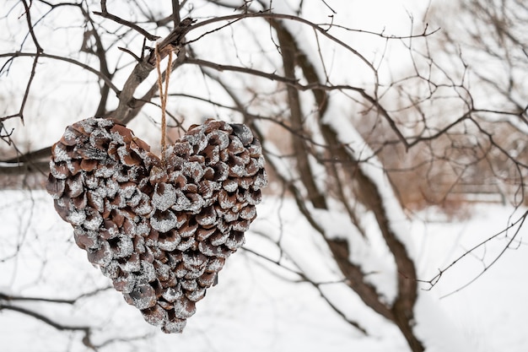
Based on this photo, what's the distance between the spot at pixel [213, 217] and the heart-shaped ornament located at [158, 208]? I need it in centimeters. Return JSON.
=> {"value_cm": 5.6}
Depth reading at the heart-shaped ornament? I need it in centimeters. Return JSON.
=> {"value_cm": 65.8}
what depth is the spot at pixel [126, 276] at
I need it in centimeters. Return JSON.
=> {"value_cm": 66.8}
